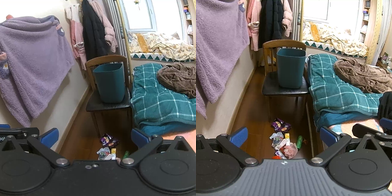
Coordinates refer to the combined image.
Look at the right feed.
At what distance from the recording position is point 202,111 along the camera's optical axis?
1.419 ft

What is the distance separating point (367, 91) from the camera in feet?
2.551

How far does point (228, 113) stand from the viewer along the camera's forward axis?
102.9 centimetres

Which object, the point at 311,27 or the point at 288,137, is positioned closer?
the point at 288,137

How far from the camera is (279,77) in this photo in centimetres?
89.8

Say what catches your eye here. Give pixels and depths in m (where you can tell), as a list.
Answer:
- teal waste bin [291,68]: 0.810 m
- small yellow packet [287,135]: 1.043 m
- purple fleece robe [207,50]: 0.417 m
- purple snack bag [281,124]: 1.147 m
- teal checked blanket [335,90]: 0.751 m
- brown throw [368,75]

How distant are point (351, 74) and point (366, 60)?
1764 millimetres

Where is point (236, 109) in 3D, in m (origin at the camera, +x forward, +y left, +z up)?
(1.212, 0.679, -0.132)

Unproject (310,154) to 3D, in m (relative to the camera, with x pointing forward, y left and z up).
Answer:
(0.941, -0.162, -0.520)

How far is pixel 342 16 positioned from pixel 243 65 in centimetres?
264.7

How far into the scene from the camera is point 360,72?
1.046m

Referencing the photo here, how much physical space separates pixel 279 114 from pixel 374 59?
228.9 centimetres

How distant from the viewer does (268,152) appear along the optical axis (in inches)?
36.95

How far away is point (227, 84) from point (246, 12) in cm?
105.6

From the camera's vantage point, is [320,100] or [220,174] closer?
[220,174]

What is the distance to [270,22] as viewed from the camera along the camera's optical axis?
3.863 ft

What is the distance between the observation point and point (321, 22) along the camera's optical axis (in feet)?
7.028

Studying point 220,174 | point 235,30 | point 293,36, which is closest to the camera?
point 220,174
